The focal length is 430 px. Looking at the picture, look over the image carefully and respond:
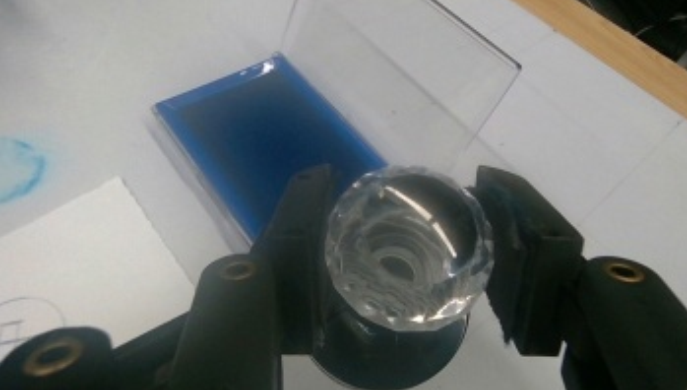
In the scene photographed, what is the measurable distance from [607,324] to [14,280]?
0.773 feet

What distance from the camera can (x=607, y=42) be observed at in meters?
0.381

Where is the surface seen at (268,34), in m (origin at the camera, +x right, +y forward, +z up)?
(-0.054, 0.313, 0.117)

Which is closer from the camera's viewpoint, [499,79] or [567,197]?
[499,79]

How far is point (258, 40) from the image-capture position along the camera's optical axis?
308mm

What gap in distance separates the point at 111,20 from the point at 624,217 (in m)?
0.364

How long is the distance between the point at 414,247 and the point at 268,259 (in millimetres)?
28

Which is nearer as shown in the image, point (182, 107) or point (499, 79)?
point (499, 79)

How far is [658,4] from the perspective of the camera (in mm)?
1451

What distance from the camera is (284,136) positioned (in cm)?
24.3

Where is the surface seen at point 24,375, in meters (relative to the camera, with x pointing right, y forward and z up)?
(-0.040, 0.056, -0.023)

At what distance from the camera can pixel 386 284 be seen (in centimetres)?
8.3

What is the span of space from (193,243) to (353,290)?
0.156m

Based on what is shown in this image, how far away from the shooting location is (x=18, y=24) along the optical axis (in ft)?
0.963

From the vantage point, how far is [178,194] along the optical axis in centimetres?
23.4

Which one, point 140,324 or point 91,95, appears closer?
point 140,324

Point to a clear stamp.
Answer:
[406,249]

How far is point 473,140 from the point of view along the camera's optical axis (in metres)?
0.274
